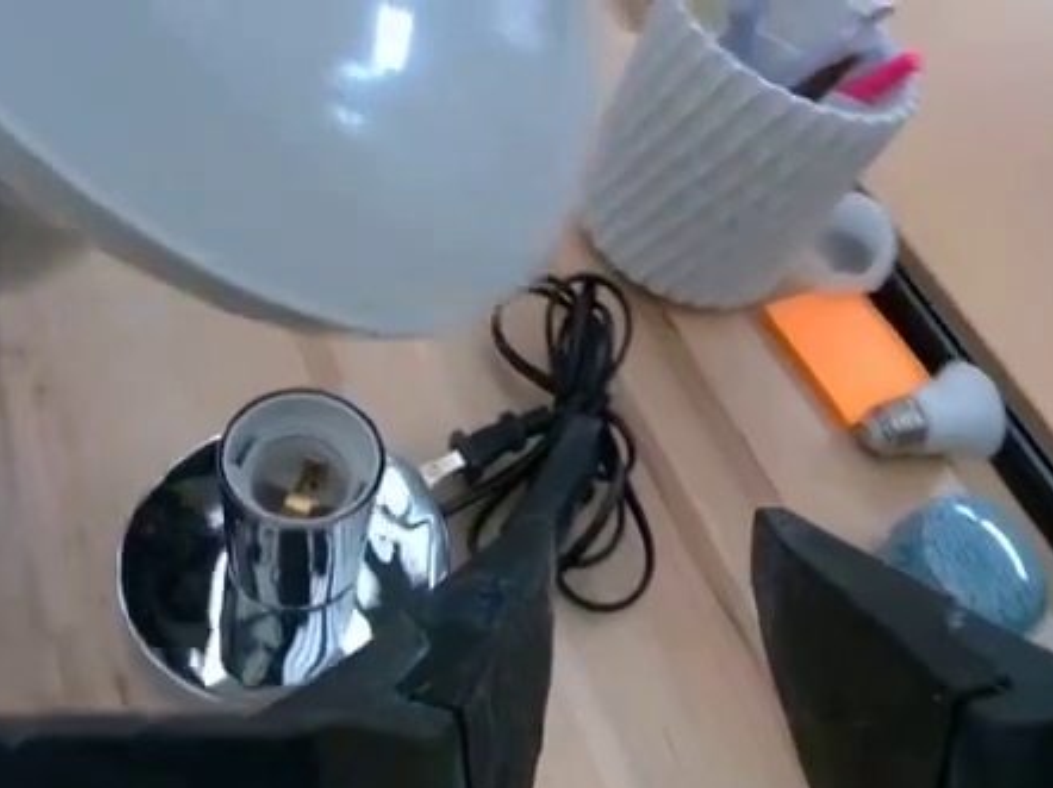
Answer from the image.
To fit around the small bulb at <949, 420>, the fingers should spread 37 mm.
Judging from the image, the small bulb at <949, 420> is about 58 mm long.
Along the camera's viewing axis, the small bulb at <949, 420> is 363 mm out.
